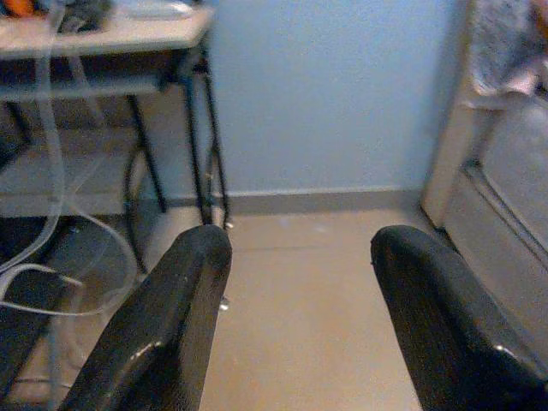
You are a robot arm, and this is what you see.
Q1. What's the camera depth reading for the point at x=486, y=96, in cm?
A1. 87.2 cm.

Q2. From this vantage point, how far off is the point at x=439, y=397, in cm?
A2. 6.8 cm.

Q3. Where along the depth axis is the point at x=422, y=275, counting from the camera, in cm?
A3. 7.4 cm.

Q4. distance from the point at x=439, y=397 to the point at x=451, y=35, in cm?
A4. 114.2 cm.

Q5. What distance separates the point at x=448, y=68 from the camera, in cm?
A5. 102.9 cm.

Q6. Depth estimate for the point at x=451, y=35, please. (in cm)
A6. 96.9 cm.

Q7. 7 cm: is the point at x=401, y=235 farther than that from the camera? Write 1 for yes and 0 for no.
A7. 1

